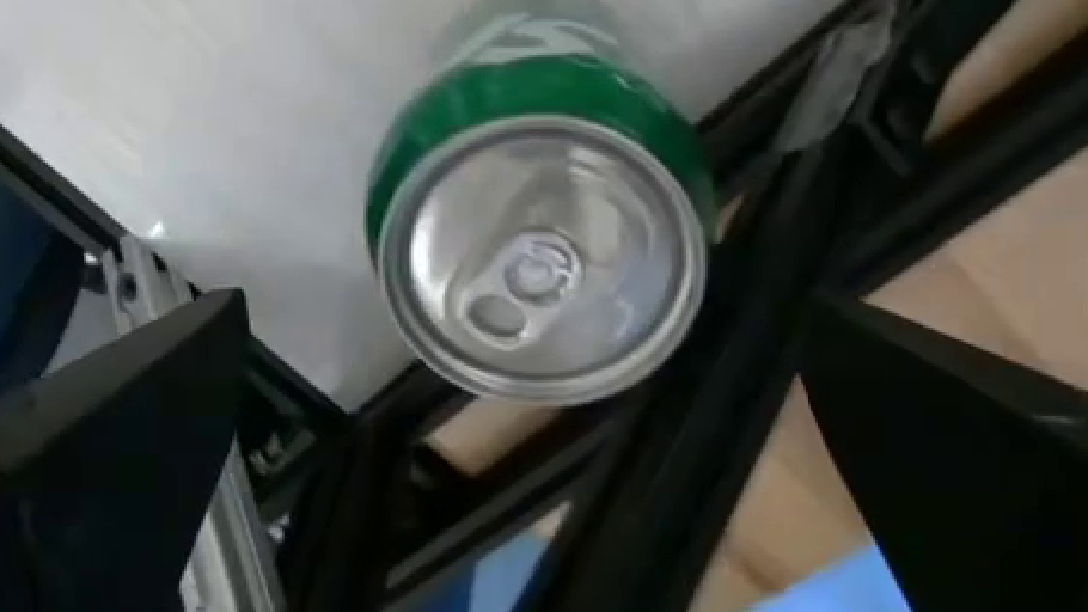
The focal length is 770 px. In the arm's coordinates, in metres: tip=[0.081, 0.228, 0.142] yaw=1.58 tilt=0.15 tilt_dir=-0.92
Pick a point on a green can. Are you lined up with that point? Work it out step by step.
Green can: at (551, 233)
Going straight down, the gripper lands at: (533, 246)
Offset right in the image ~ 0.003 m
Offset up in the image ~ 0.003 m
Image right, in the arm's axes = (cos(yaw), sin(yaw)) = (cos(1.58), sin(1.58)) = (-0.009, 1.000)
Image up, in the arm's axes = (-sin(yaw), cos(yaw)) = (-1.000, -0.009)
Move = offset right * image right + offset up * image up = 0.003 * (-0.009, 1.000) + 0.003 * (-1.000, -0.009) = (-0.003, 0.003) m
Target = tip + move = (0.081, 0.228) + (-0.003, 0.003) = (0.078, 0.231) m
Distance to move = sqrt((-0.003)**2 + 0.003**2) = 0.004 m
Lined up (within 0.02 m)? 0.004 < 0.02, so yes
